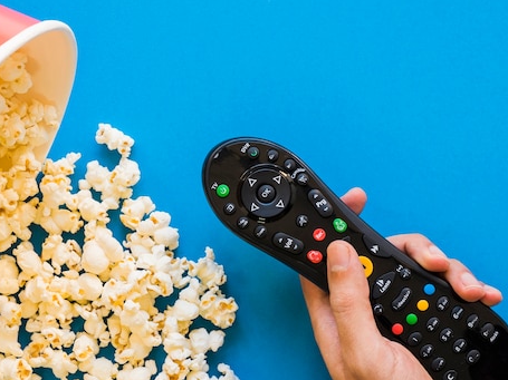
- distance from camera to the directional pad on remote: 571 mm
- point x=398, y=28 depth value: 608 mm
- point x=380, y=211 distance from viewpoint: 611 mm
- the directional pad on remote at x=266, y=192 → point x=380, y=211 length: 76 mm
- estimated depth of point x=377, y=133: 611 mm
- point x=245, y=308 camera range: 620 mm
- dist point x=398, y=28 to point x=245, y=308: 170 mm
